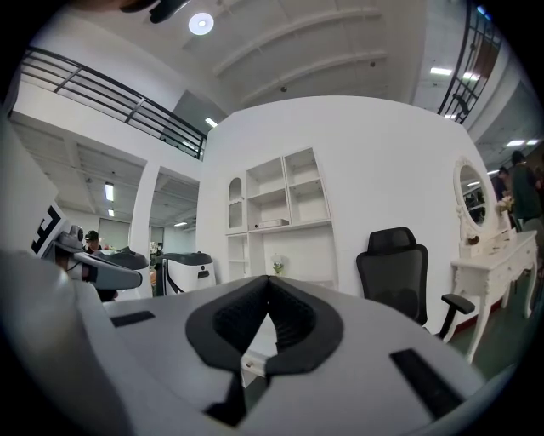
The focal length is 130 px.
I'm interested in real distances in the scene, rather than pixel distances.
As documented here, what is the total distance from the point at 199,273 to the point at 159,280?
0.525 metres

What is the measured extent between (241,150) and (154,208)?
4.287 metres

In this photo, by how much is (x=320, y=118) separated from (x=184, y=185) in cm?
288.7

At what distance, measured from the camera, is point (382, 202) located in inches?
34.31

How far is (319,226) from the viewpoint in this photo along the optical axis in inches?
43.54

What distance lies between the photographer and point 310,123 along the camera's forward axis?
4.327ft

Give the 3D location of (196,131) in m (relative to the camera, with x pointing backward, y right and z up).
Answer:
(-2.562, -1.849, 2.041)

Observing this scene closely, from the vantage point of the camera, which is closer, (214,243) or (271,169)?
(271,169)

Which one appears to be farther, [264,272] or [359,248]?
[264,272]

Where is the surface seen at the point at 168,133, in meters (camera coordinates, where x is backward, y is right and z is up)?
(-2.133, -2.332, 1.837)

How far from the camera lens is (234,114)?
221.9 cm

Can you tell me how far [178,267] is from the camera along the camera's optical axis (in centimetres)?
110.5

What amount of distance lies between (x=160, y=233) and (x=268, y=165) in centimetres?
796.1

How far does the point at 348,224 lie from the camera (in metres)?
0.979

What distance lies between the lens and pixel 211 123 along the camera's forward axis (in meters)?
4.063

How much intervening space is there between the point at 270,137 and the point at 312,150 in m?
0.790

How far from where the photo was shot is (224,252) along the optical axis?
1583 millimetres

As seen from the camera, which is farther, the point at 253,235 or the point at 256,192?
the point at 256,192

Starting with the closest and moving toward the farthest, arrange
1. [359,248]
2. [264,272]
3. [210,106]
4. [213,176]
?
[359,248], [264,272], [213,176], [210,106]

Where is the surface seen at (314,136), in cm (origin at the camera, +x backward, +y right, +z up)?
(-126.7, 47.0, 87.1)

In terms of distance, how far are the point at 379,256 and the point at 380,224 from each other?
268 millimetres

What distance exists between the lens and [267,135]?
160.1 centimetres

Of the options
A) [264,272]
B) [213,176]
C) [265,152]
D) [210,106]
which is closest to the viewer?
[264,272]
